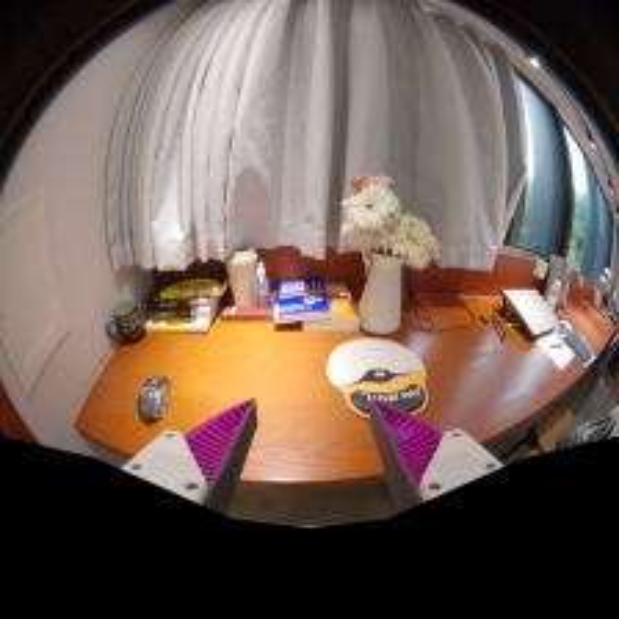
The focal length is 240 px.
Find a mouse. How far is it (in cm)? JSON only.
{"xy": [153, 399], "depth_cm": 37.8}
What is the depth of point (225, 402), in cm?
43.2
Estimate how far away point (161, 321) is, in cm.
61.7
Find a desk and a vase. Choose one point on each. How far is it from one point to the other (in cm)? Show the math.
Desk: pixel (277, 388), depth: about 47.2 cm
Vase: pixel (382, 288), depth: about 58.5 cm
Gap in the image plane: about 32.6 cm
Depth gap = 58.5 - 47.2 = 11.3 cm
Distance = sqrt(gap in the image plane^2 + depth gap^2) = sqrt(32.6^2 + 11.3^2) = 34.5 cm
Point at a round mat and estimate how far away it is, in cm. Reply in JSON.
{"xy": [377, 368], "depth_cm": 51.5}
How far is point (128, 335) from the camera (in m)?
0.533
